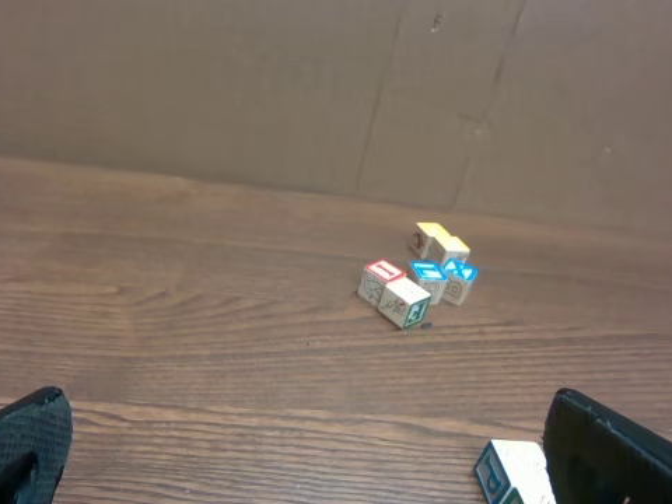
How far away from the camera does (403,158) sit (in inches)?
24.53

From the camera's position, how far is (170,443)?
26.1 centimetres

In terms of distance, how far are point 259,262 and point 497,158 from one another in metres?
0.380

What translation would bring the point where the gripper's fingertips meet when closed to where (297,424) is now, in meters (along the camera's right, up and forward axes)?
(-0.017, -0.077, 0.197)

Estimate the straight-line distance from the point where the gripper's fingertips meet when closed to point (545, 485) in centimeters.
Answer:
22.3

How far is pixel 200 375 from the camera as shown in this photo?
0.309m

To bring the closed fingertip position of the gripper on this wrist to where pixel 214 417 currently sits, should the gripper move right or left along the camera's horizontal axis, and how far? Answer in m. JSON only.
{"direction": "left", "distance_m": 0.069}

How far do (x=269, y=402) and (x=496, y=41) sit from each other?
500mm

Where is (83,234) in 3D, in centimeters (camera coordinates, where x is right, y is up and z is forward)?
(-24.8, 1.7, 42.6)

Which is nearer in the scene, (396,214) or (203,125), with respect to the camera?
(203,125)

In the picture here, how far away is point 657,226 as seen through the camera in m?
0.740

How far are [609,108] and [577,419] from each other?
26.34 inches

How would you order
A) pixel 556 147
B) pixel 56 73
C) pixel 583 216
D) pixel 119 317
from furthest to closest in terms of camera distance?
pixel 583 216
pixel 556 147
pixel 56 73
pixel 119 317

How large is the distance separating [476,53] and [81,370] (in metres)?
0.543

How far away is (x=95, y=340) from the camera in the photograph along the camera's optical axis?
314 millimetres

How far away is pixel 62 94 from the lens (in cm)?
52.7

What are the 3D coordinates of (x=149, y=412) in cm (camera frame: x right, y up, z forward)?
(-11.7, -10.0, 27.5)

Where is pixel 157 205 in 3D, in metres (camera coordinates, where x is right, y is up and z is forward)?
(-0.205, 0.054, 0.507)

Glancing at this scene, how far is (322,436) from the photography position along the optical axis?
0.288 m

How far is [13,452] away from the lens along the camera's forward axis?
0.068 meters

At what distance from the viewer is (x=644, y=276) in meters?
0.596

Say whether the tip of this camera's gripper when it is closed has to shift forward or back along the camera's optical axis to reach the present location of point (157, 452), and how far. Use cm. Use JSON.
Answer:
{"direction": "forward", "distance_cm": 15.9}

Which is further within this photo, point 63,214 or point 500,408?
point 63,214

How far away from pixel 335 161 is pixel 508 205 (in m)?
0.267

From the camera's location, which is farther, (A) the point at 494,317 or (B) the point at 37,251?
(A) the point at 494,317

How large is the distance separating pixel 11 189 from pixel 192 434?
384 millimetres

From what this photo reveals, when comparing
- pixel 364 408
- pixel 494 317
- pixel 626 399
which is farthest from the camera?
pixel 494 317
